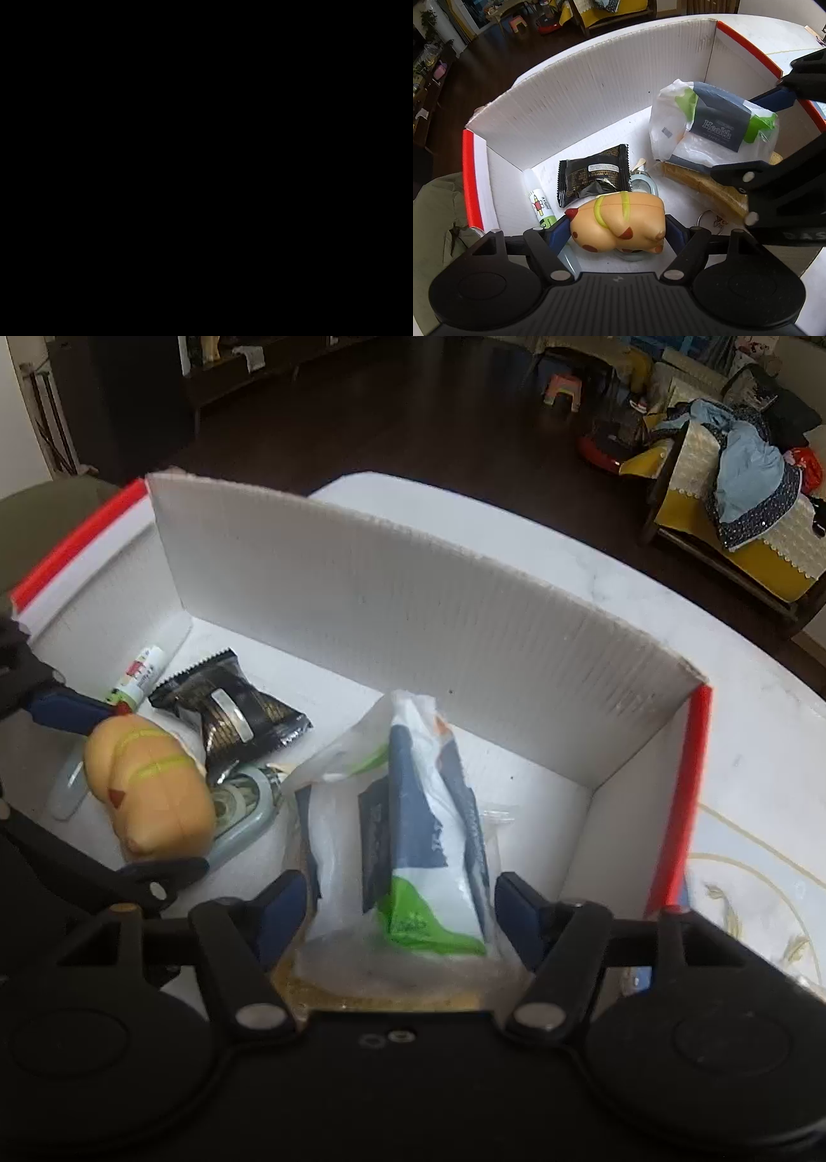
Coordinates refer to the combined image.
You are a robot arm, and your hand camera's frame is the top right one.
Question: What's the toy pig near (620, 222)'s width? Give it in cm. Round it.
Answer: 4 centimetres

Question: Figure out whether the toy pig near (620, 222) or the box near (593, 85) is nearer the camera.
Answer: The toy pig

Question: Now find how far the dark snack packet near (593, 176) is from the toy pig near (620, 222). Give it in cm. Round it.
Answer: 6 centimetres

